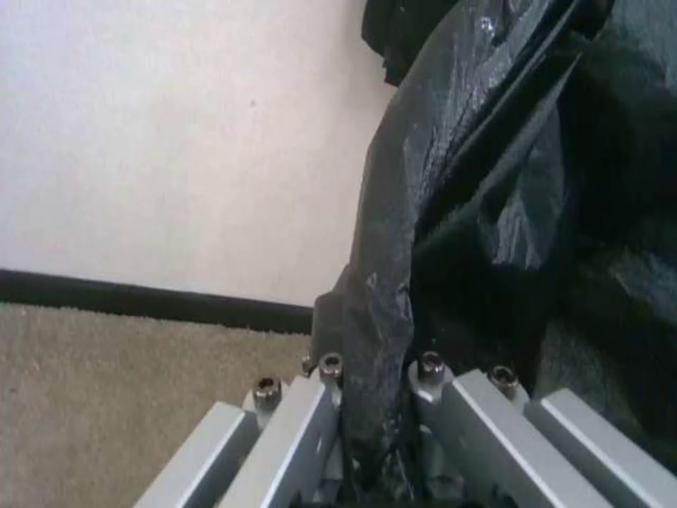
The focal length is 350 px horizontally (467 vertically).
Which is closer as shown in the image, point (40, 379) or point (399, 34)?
point (399, 34)

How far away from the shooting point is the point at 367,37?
33.6cm

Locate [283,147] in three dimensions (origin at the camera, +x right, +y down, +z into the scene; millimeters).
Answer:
(-67, -104, 432)

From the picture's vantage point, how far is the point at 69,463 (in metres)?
0.443

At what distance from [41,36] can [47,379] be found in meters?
0.356

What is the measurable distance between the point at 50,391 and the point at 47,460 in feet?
0.246

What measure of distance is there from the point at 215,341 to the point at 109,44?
0.370 meters

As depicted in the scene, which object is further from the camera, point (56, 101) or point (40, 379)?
point (40, 379)

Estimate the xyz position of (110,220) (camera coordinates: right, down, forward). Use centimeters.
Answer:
(-31.0, -3.8, 46.7)

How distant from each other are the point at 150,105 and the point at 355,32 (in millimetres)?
233

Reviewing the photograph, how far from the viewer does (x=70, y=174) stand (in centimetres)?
41.8

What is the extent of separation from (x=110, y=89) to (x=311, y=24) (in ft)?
0.723

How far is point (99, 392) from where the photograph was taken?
497 mm

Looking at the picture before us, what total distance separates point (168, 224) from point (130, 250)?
0.077 meters

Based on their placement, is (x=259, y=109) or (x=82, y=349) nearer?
(x=259, y=109)

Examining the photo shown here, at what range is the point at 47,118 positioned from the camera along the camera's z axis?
37.2 cm

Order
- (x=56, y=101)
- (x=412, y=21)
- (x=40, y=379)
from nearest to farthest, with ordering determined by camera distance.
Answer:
(x=412, y=21)
(x=56, y=101)
(x=40, y=379)

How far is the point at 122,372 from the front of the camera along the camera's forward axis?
52.1 cm

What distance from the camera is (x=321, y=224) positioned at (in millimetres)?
515

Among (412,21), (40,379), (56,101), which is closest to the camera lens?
(412,21)

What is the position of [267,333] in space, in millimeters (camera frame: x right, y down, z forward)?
(-128, 105, 631)

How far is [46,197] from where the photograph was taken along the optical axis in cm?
43.3

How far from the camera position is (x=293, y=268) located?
1.847ft
